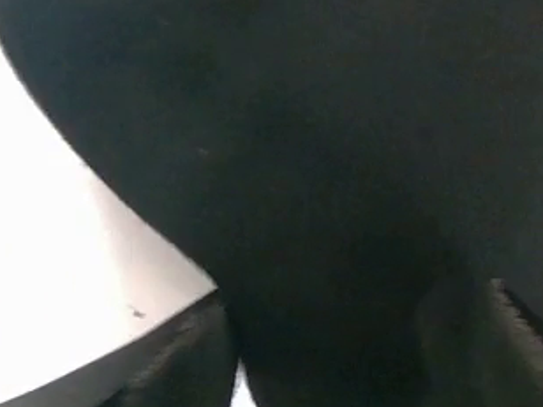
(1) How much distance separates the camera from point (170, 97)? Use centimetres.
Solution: Looks like 13.9 centimetres.
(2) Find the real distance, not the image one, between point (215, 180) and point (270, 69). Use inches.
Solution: My estimate is 1.0 inches.
